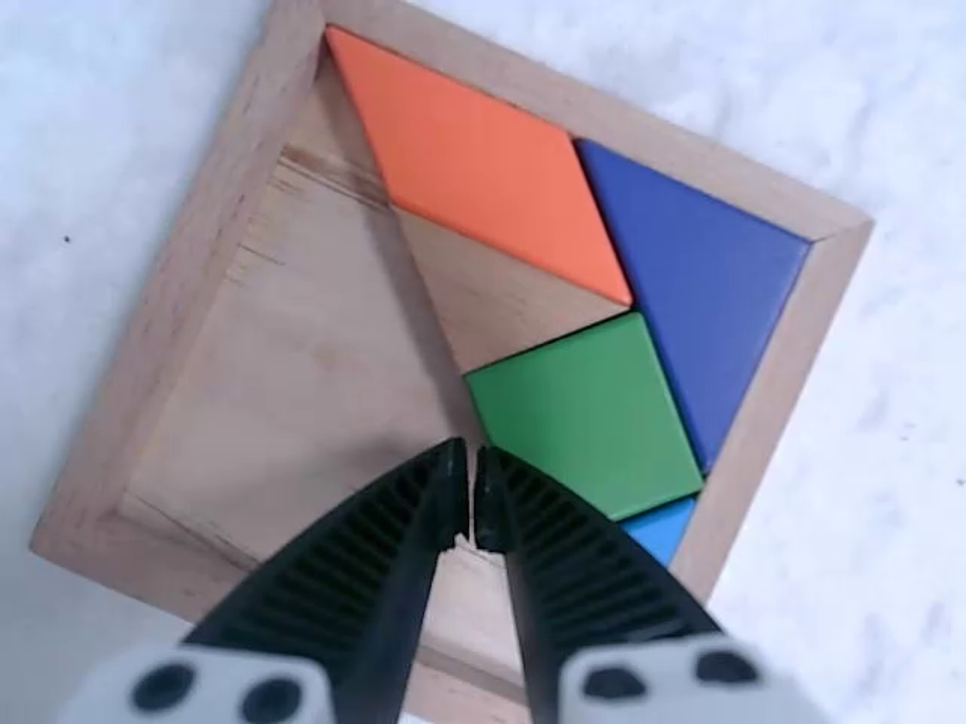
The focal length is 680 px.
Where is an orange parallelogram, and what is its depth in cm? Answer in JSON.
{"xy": [474, 159], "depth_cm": 12.7}
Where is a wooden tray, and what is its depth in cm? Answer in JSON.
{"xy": [181, 288], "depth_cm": 13.0}
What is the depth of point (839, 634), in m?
0.140
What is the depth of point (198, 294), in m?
0.130
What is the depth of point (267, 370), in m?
0.134
